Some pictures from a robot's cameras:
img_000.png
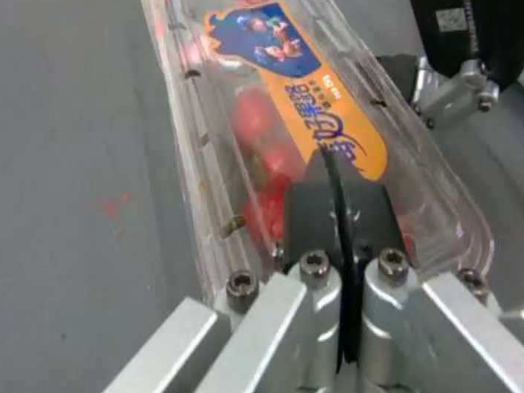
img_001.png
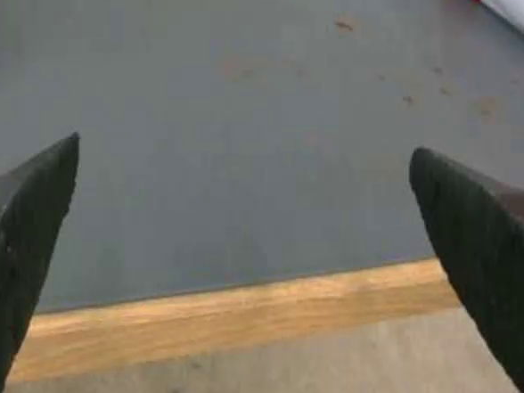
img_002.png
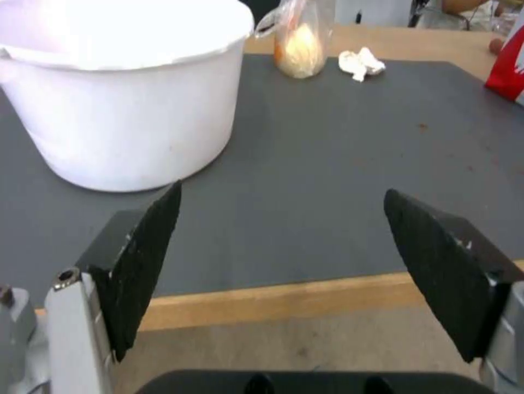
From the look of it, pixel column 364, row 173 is 26.8 cm from the camera.
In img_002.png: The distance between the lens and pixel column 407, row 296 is 19.4 cm.
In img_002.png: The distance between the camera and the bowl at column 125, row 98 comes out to 16.0 cm.
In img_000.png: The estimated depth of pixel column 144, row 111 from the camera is 19.5 cm.
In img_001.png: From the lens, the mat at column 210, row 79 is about 24.8 cm away.
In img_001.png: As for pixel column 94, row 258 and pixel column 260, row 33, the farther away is pixel column 260, row 33.
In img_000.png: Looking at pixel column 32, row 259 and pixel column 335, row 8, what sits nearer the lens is pixel column 32, row 259.
